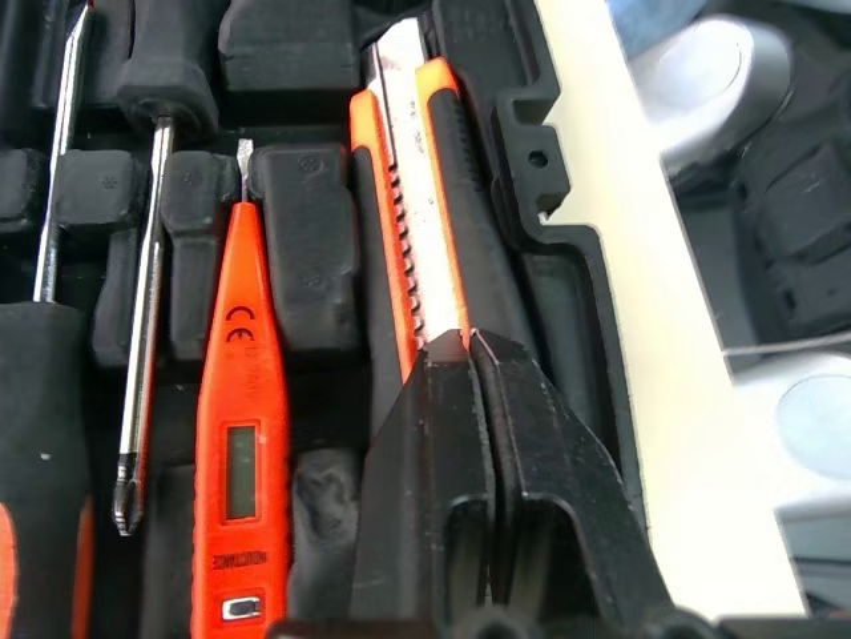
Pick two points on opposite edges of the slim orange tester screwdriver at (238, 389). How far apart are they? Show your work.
True span ≈ 1.6 cm
Endpoints: (200, 388), (284, 391)
Apparent span = √((284 − 200)² + (391 − 388)²) = 84 px
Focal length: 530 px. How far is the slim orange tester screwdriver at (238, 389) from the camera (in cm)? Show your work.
Depth = focal length × true span / apparent span = 530 × 1.6 / 84 = 10.1 cm
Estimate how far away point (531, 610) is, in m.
0.061
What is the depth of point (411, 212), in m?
0.123
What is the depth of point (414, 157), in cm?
12.8
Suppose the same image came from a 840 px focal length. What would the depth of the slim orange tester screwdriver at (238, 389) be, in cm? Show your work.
Depth = focal length × true span / apparent span = 840 × 1.6 / 84 = 16.0 cm
